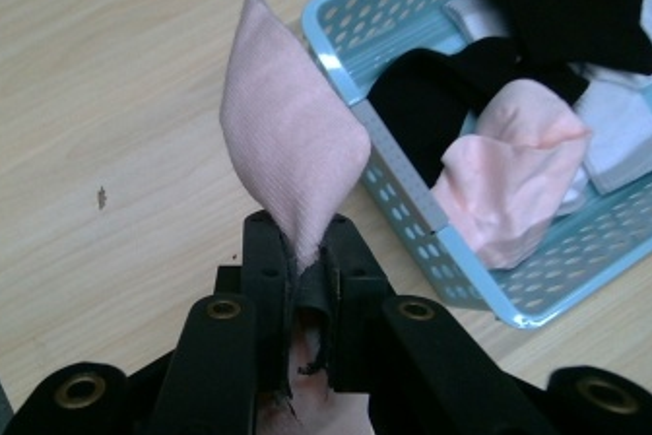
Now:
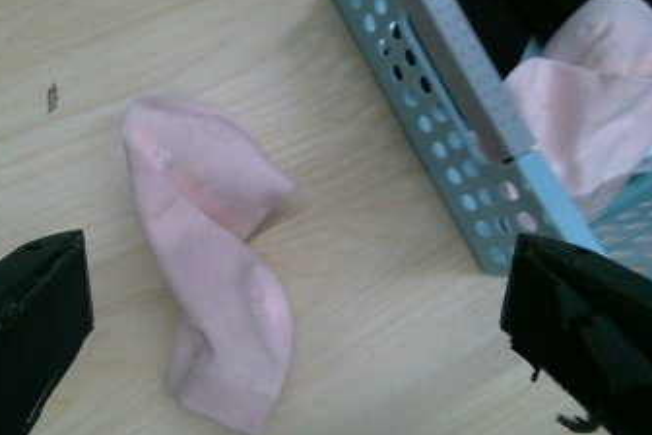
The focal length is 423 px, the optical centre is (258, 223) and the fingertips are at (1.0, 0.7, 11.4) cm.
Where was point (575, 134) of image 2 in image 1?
[502, 192]
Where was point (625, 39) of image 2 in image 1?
[530, 120]
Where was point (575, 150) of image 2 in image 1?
[504, 204]
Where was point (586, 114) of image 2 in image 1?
[508, 177]
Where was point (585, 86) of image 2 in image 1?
[504, 156]
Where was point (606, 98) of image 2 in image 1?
[519, 165]
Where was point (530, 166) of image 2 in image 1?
[446, 236]
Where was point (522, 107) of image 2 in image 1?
[459, 174]
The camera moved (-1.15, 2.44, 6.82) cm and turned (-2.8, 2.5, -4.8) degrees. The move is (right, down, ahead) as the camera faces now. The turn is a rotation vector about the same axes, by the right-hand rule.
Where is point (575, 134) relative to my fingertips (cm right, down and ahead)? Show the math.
Same point in image 1: (502, 192)
Lens distortion: small
Corrected for the turn = (502, 192) rotated by (2.8, -2.5, 4.8) degrees = (481, 192)
Parallax in x = 481 - 575 = -94 px
Pixels from centre = 481 - 258 = 223 px
Depth = (focal length × move right - pixels from centre × move ahead) / parallax = (423 × (-1.15) - 223 × 6.82) / (-94) = (-486.45 - 1520.86) / (-94) = -2007.31 / (-94) = 21.4 cm
Right of the camera ≈ 16.2 cm
Down from the camera ≈ -4.5 cm
From the fingertips = (right, down, depth) - fingertips = (16.2, -4.5, 21.4) - (1.0, 0.7, 11.4) = (15.2, -5.2, 10.0) cm
Between the fingers? no
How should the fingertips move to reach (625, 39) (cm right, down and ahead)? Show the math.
Same point in image 1: (530, 120)
Lens distortion: small
Corrected for the turn = (530, 120) rotated by (2.8, -2.5, 4.8) degrees = (516, 123)
Parallax in x = 516 - 625 = -109 px
Pixels from centre = 516 - 258 = 258 px
Depth = (focal length × move right - pixels from centre × move ahead) / parallax = (423 × (-1.15) - 258 × 6.82) / (-109) = (-486.45 - 1759.56) / (-109) = -2246.01 / (-109) = 20.6 cm
Right of the camera ≈ 18.1 cm
Down from the camera ≈ -9.0 cm
From the fingertips = (right, down, depth) - fingertips = (18.1, -9.0, 20.6) - (1.0, 0.7, 11.4) = (17.1, -9.7, 9.2) cm
Between the fingers? no
